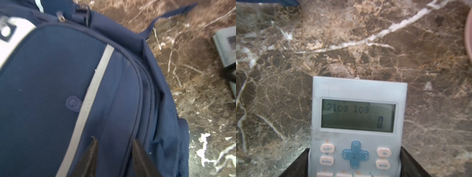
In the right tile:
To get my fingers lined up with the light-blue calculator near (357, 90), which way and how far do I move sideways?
right by 0.005 m

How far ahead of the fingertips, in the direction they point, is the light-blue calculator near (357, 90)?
0.005 m

